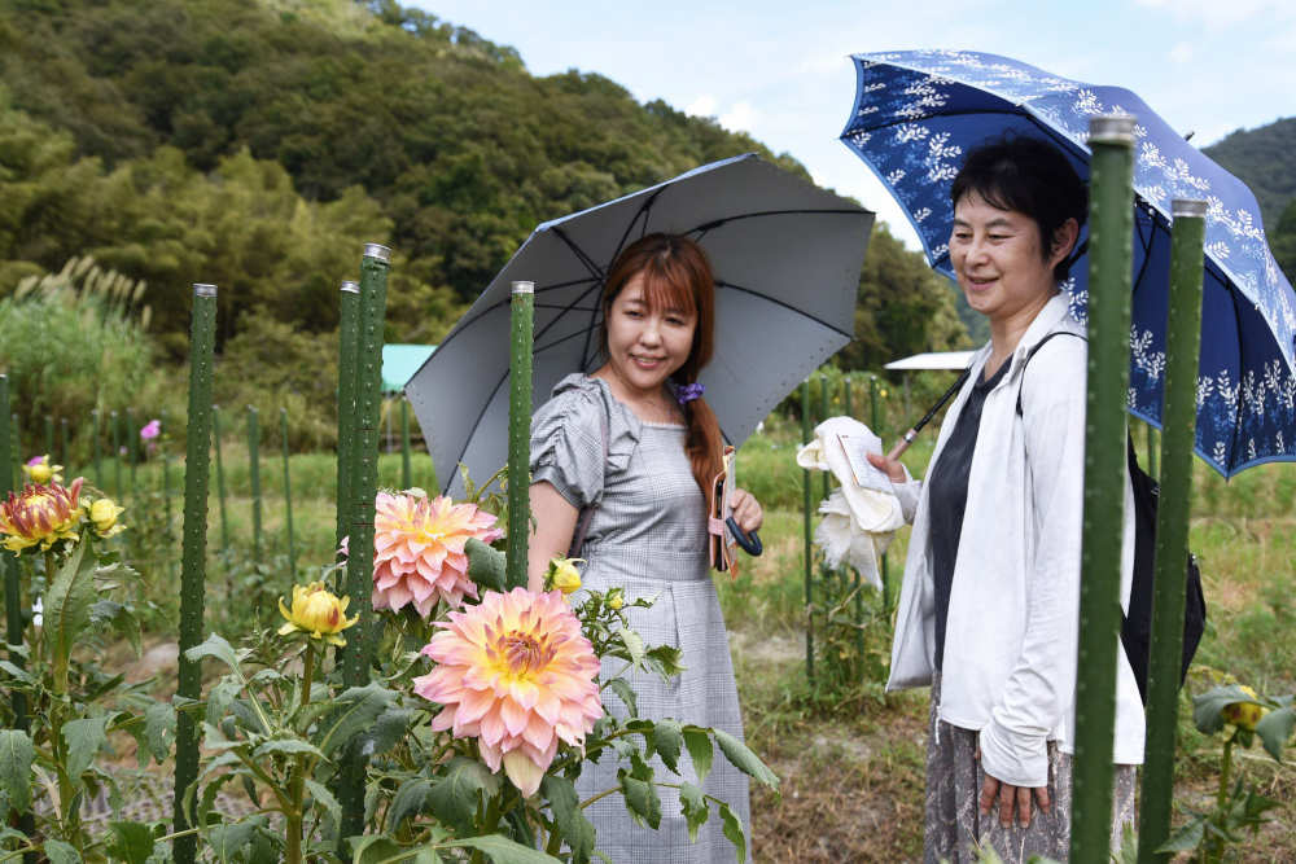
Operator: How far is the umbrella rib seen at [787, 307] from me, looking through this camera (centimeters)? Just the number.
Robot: 209.7
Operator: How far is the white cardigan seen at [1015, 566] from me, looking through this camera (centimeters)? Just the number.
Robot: 148.2
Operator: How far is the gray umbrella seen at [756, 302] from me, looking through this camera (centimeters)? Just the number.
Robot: 209.5
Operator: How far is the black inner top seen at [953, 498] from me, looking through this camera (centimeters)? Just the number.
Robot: 159.8
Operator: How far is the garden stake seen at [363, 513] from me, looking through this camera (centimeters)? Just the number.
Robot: 97.3
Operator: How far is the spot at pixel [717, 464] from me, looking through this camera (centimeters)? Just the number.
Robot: 186.9
